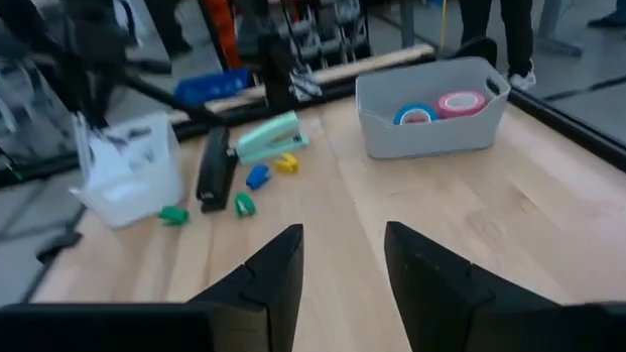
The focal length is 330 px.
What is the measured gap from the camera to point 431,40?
3.226 metres

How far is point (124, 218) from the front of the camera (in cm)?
47.0

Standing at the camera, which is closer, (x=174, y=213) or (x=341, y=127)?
(x=174, y=213)

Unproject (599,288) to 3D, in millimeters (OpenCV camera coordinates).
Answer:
(241, 95, 273)

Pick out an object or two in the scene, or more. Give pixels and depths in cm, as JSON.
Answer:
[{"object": "black stapler", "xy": [214, 169], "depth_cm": 47.3}, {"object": "pink-red roll", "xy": [460, 102], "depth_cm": 46.2}]

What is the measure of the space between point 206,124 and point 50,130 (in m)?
3.315

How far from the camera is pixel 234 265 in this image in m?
0.377

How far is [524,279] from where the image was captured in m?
0.292

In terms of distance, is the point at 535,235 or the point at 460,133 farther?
the point at 460,133

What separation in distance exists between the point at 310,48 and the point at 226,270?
6.617 feet

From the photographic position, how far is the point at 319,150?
536mm

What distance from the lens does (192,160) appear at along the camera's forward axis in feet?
1.952

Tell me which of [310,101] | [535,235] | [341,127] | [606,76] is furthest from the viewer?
[606,76]

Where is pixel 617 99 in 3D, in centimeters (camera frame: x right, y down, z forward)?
(175.4, -44.2, 188.0)

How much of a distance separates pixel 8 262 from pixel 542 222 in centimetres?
250.8

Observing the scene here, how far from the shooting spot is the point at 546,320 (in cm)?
4.2

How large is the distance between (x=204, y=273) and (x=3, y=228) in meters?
2.621

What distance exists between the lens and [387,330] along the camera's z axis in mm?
282
